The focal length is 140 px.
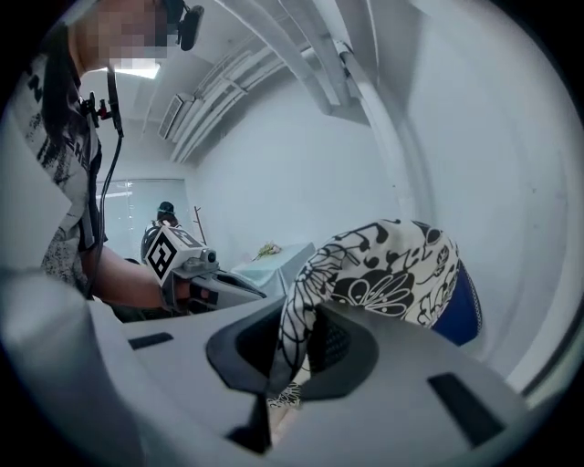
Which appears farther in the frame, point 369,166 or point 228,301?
point 369,166

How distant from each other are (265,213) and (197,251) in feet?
5.021

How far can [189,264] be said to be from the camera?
7.05 inches

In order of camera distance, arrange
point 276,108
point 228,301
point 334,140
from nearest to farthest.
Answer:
point 228,301, point 334,140, point 276,108

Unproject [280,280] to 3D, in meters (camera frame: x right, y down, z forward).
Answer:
(-0.103, 0.361, 0.935)

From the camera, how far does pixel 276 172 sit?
150.8 centimetres

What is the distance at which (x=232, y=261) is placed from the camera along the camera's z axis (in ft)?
7.418

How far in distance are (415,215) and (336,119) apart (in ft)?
3.735

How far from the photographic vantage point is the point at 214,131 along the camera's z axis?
1896 millimetres

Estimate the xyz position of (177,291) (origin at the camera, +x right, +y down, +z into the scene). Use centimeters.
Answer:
(-17.9, 9.5, 16.2)

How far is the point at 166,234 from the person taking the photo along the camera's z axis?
6.86 inches

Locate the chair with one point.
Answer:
(461,306)

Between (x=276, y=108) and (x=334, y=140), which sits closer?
(x=334, y=140)

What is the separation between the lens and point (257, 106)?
142.9 centimetres

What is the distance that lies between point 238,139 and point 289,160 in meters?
0.963

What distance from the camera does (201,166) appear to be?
224.6 cm

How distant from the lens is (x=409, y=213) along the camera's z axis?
0.581 meters

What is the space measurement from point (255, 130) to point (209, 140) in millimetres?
1204
